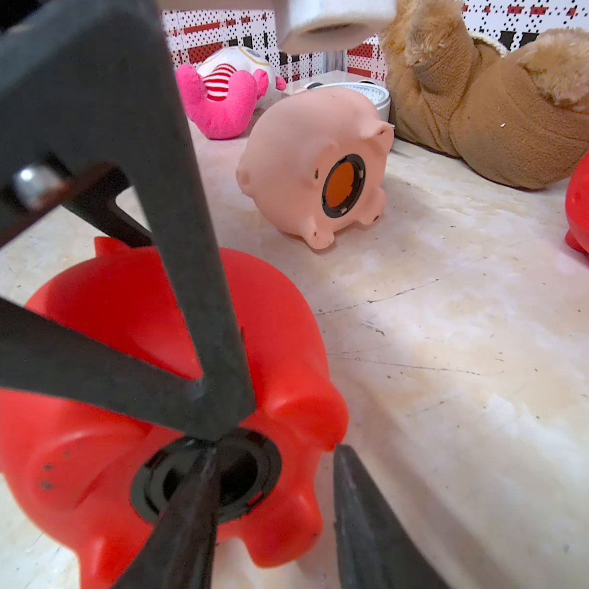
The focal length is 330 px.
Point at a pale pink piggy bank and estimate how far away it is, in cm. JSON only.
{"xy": [313, 162], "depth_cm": 21.0}
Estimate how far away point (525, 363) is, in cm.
18.9
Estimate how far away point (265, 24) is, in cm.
62.7
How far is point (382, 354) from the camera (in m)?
0.200
